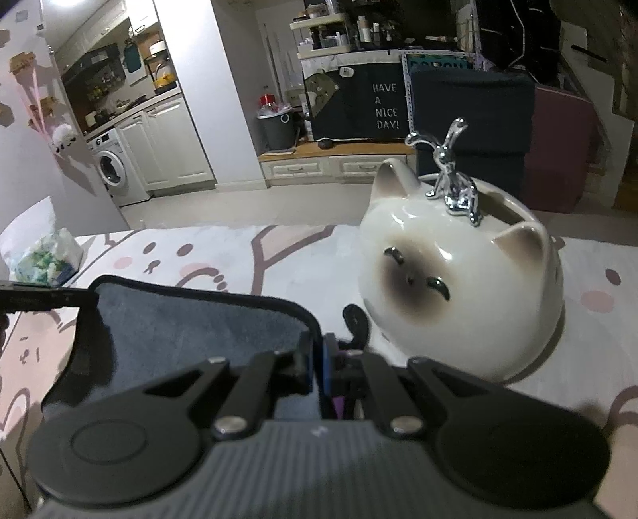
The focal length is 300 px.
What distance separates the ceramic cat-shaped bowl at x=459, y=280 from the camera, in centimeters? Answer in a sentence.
Seen from the camera, the ceramic cat-shaped bowl at x=459, y=280 lies at a depth of 14.6 cm.
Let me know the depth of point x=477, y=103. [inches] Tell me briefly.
Point x=477, y=103 sits 25.4 in from the camera.
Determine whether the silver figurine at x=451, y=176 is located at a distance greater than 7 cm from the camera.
yep
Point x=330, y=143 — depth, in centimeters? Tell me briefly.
The range from the camera to point x=330, y=143 is 178.0 cm.
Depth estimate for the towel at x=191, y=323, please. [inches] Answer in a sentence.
The camera sees the towel at x=191, y=323 at a depth of 7.8 in.
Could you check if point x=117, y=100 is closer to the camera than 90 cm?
nope
